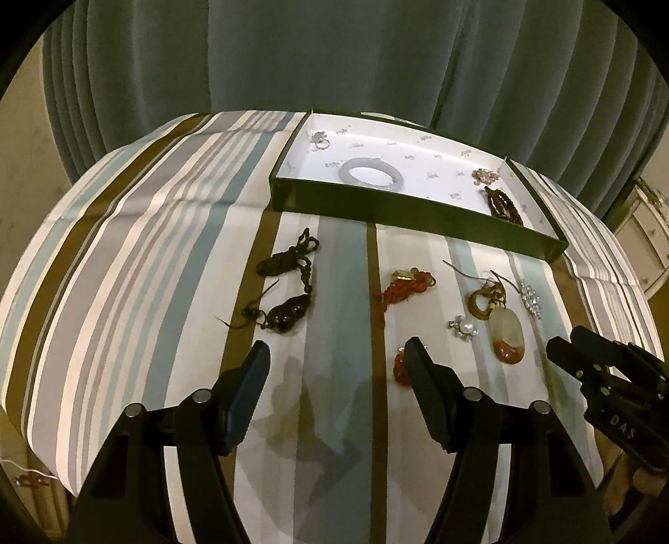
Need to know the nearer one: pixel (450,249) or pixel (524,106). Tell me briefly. Pixel (450,249), I think.
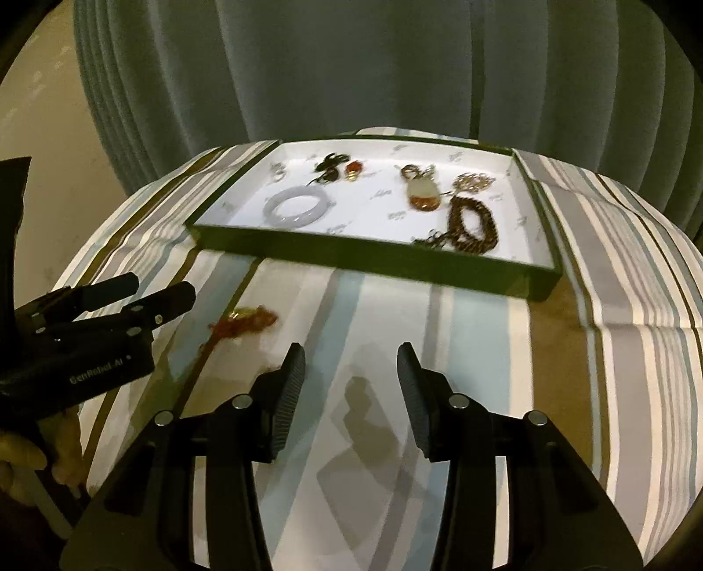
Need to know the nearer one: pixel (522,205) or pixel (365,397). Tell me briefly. Pixel (365,397), I think.
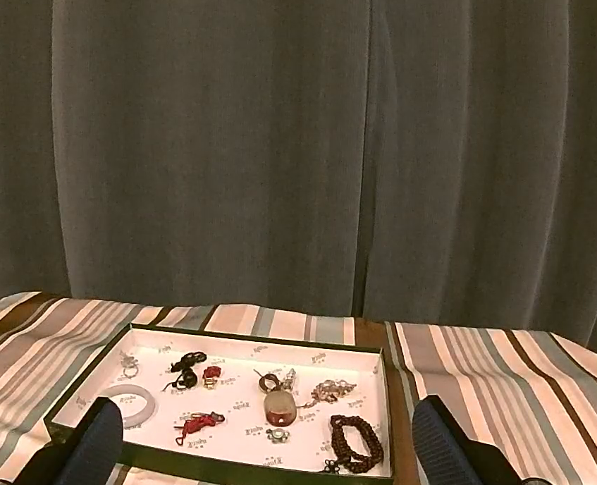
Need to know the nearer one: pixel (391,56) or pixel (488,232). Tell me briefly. Pixel (391,56), I think.
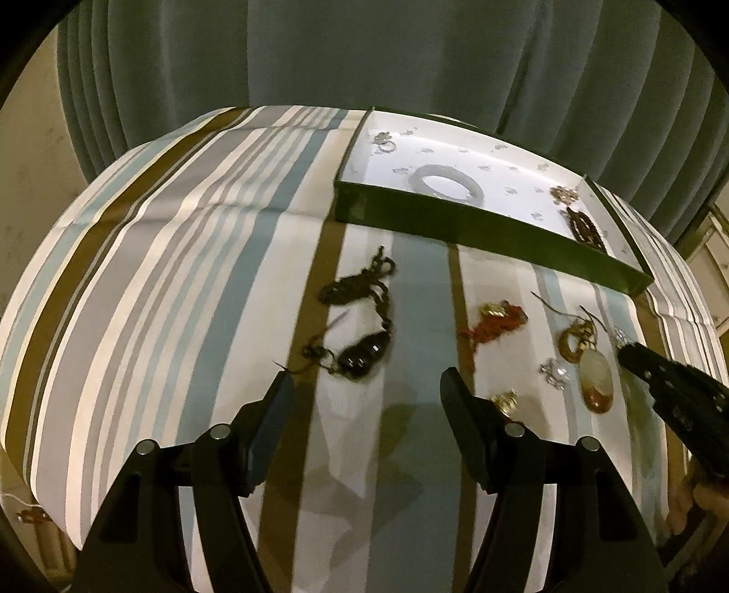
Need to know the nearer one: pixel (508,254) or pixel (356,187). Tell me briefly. Pixel (356,187), I think.
